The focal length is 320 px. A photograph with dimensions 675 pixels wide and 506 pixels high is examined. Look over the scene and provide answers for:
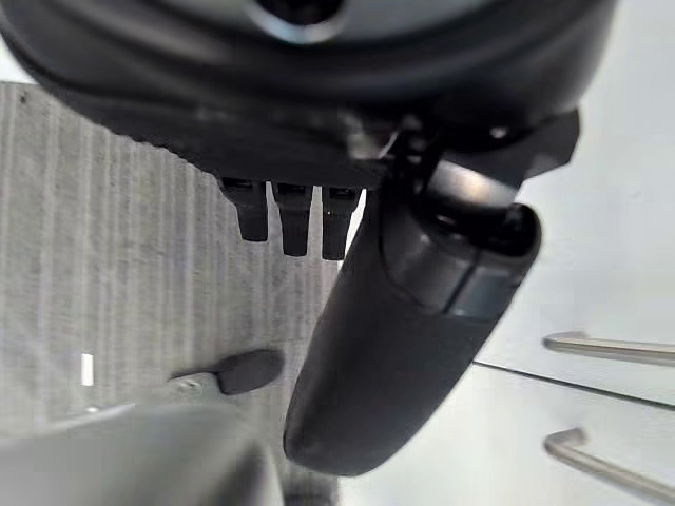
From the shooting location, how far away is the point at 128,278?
0.538 meters

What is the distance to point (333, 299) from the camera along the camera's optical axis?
6.8cm

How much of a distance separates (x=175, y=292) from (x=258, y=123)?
58.5 cm

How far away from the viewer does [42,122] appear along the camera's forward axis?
520 mm

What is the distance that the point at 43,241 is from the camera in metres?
0.512

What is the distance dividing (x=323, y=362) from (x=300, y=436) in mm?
28

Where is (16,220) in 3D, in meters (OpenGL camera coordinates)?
(-0.530, 0.068, -0.503)

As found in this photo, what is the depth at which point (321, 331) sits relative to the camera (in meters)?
0.074

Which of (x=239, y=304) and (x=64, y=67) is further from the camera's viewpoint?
(x=239, y=304)

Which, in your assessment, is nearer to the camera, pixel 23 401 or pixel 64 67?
pixel 64 67

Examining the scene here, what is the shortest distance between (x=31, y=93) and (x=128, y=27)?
0.728 m

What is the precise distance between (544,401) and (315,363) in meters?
0.230

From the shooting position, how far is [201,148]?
62 millimetres

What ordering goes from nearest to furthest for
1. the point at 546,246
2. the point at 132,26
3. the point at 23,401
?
the point at 132,26
the point at 546,246
the point at 23,401

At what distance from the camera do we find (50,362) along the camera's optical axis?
505 mm

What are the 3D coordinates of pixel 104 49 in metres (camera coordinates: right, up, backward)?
(-0.035, 0.030, -0.045)

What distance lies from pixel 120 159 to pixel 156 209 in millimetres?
99

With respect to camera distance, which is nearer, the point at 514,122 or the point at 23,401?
the point at 514,122

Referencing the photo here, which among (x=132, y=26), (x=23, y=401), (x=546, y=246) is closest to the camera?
(x=132, y=26)

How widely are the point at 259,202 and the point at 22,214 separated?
62.0cm

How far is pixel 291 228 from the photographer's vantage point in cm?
15.2

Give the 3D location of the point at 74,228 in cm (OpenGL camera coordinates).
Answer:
(-45.0, 5.8, -52.3)

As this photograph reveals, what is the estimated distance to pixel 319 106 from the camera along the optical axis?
0.165ft
